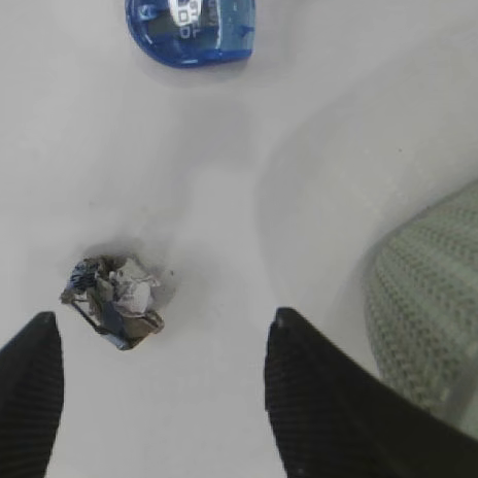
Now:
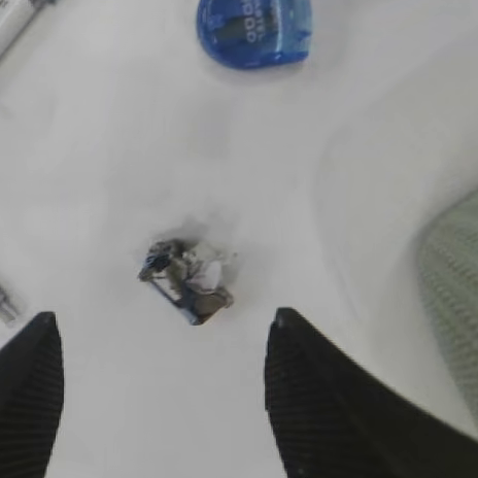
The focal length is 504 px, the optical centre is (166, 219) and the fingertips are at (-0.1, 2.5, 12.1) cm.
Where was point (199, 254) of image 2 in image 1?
[126, 275]
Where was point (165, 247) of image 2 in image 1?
[92, 265]
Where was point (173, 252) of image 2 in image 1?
[100, 271]
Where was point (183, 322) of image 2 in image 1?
[111, 348]
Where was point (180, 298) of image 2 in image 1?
[102, 324]
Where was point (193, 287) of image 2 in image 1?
[120, 310]
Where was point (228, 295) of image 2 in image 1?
[158, 318]
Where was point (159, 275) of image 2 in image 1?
[80, 298]
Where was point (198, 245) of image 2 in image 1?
[126, 264]
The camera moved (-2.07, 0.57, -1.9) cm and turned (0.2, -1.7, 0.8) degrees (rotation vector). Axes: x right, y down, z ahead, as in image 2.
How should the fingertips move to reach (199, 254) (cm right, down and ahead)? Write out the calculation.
Match in image 1: (126, 275)
Lens distortion: small
With the camera's turn undone = (126, 275) rotated by (-0.2, 1.7, -0.8) degrees = (142, 277)
Shift in x = 142 - 199 = -57 px
Pixels from centre = 142 - 166 = -24 px
Depth = (focal length * move right - pixels from centre * move ahead) / shift = (504 * (-2.07) - (-24) * (-1.9)) / (-57) = (-1043.28 - 45.6) / (-57) = -1088.88 / (-57) = 19.1 cm
Right of the camera = (x - centre x) * depth / focal length = (199 - 166) * 19.1 / 504 = 1.3 cm
Down from the camera = (y - centre y) * depth / focal length = (254 - 219) * 19.1 / 504 = 1.3 cm
Offset = (right, down, depth) - fingertips = (1.3, 1.3, 19.1) - (-0.1, 2.5, 12.1) = (1.4, -1.2, 7.0) cm
Would the fingertips close on that exact spot? no
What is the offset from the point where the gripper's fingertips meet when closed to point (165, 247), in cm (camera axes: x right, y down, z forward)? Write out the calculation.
Match in image 1: (92, 265)
Lens distortion: small
With the camera's turn undone = (92, 265) rotated by (-0.2, 1.7, -0.8) degrees = (108, 268)
Shift in x = 108 - 165 = -57 px
Pixels from centre = 108 - 166 = -58 px
Depth = (focal length * move right - pixels from centre * move ahead) / shift = (504 * (-2.07) - (-58) * (-1.9)) / (-57) = (-1043.28 - 110.2) / (-57) = -1153.48 / (-57) = 20.2 cm
Right of the camera = (x - centre x) * depth / focal length = (165 - 166) * 20.2 / 504 = 0.0 cm
Down from the camera = (y - centre y) * depth / focal length = (247 - 219) * 20.2 / 504 = 1.1 cm
Offset = (right, down, depth) - fingertips = (0.0, 1.1, 20.2) - (-0.1, 2.5, 12.1) = (0.1, -1.4, 8.1) cm
Would the fingertips close on that exact spot? no
